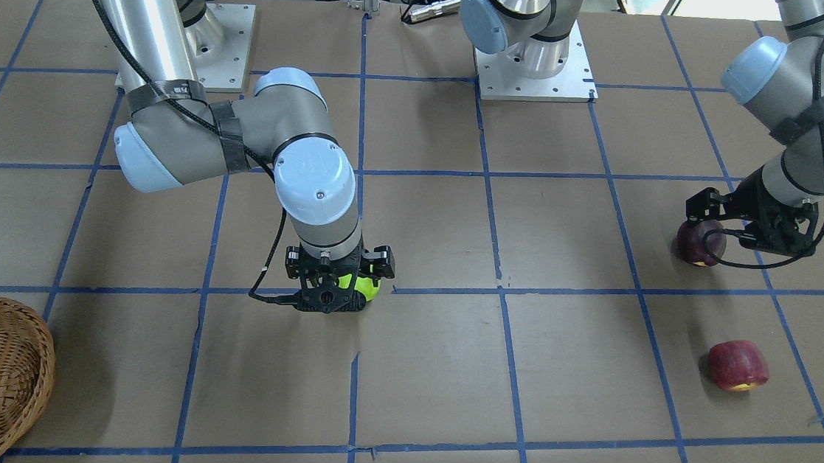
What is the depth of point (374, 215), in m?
0.930
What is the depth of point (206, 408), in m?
0.749
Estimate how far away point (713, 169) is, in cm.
101.2
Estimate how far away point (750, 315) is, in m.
0.867
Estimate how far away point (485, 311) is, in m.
0.845
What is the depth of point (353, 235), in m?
0.592
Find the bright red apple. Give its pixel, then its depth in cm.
(738, 366), 75.5 cm
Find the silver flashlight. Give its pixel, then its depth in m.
(434, 9), 1.172 m
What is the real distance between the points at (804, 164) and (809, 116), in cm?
6.1
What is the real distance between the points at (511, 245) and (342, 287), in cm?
39.4
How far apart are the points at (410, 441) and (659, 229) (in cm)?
58.5
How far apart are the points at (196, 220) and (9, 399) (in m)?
0.364
